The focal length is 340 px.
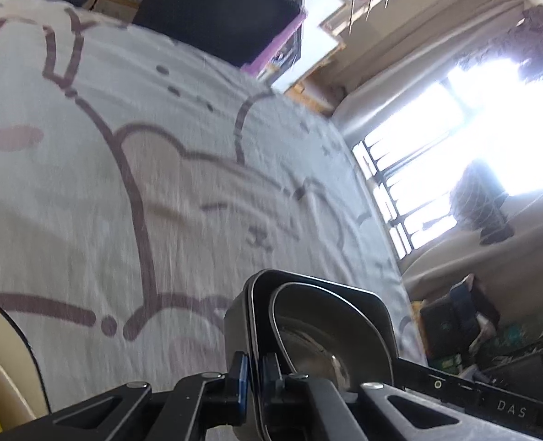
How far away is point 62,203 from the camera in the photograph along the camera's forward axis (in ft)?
0.74

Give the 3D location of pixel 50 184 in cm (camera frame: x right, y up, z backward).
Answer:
(-17.0, 3.5, -22.6)

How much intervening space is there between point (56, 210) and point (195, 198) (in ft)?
0.45

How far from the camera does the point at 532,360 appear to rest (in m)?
1.22

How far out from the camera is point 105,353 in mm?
193

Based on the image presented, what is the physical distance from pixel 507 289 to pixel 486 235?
0.46m

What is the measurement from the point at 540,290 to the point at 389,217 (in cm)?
132.4

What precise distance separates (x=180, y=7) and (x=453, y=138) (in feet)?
7.58

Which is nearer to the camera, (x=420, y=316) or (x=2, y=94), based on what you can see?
(x=2, y=94)

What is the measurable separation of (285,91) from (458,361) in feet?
7.02

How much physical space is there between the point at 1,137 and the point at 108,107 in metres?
0.12

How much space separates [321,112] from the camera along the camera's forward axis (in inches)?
108.18

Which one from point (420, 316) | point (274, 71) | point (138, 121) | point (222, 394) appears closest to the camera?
point (222, 394)

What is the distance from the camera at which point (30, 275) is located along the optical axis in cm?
18.3

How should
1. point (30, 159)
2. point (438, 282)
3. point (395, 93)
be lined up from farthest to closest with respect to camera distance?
point (395, 93)
point (438, 282)
point (30, 159)

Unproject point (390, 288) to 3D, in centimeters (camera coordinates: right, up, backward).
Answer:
(19.0, -10.3, -51.6)

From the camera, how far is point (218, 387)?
3.65 inches

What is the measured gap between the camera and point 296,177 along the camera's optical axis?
1.582ft

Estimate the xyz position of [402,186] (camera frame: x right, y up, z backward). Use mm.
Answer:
(1074, 306, -2688)

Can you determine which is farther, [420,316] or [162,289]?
[420,316]

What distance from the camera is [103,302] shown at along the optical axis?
212mm

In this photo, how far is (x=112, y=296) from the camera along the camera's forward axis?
219 millimetres

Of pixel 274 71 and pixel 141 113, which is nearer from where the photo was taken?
pixel 141 113
